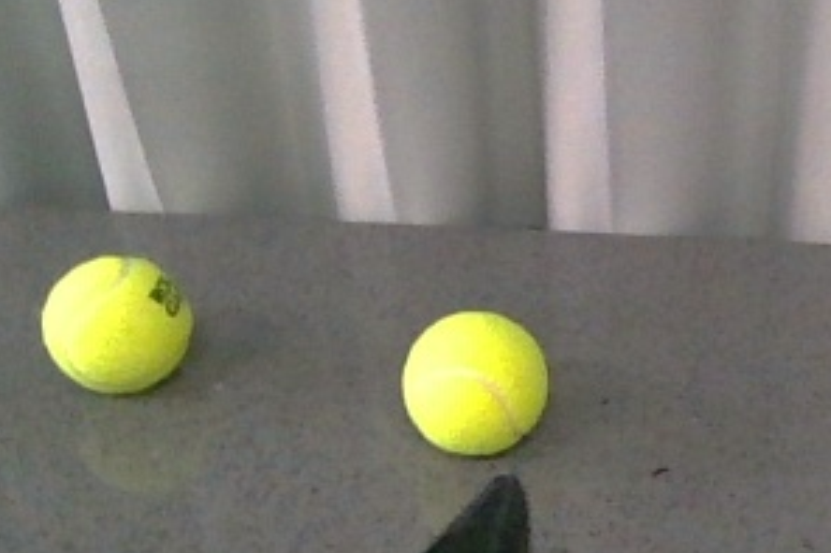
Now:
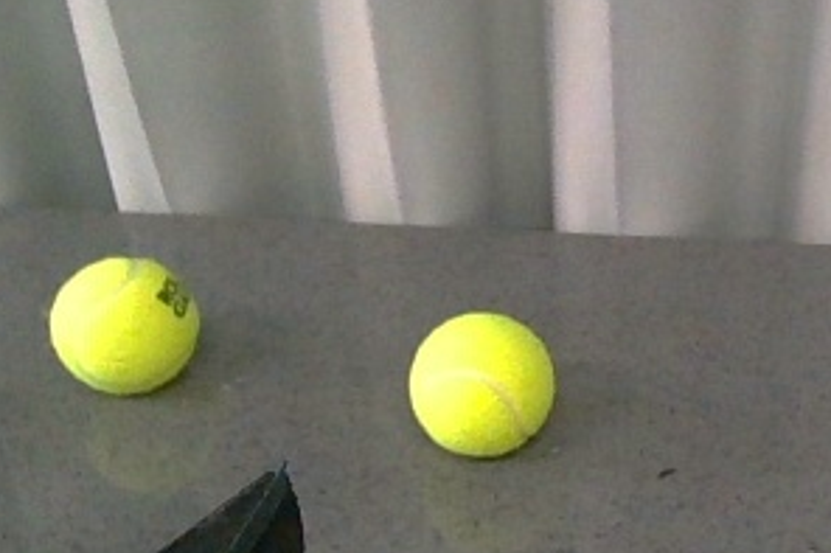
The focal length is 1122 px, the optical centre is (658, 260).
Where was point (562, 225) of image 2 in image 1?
[556, 224]
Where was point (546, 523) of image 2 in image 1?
[539, 522]
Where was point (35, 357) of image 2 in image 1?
[26, 357]
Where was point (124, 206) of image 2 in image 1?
[117, 205]
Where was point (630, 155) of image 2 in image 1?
[623, 154]
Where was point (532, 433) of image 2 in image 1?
[525, 432]
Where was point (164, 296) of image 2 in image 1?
[156, 295]
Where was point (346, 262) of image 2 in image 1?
[340, 261]
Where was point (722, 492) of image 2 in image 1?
[716, 490]
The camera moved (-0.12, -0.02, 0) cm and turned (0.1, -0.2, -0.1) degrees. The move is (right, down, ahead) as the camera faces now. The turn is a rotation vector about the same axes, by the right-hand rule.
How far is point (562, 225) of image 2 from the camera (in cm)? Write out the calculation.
In image 1: (556, 224)
Lens distortion: small
Without the rotation = (556, 224) rotated by (-0.1, 0.2, 0.1) degrees = (560, 226)
Parallax in x = 560 − 562 = -2 px, too small to triangulate
Depth ≈ 75.3 cm
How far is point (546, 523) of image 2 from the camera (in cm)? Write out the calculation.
In image 1: (539, 522)
Lens distortion: small
Without the rotation = (539, 522) rotated by (-0.1, 0.2, 0.1) degrees = (542, 524)
Parallax in x = 542 − 546 = -4 px, too small to triangulate
Depth ≈ 49.8 cm
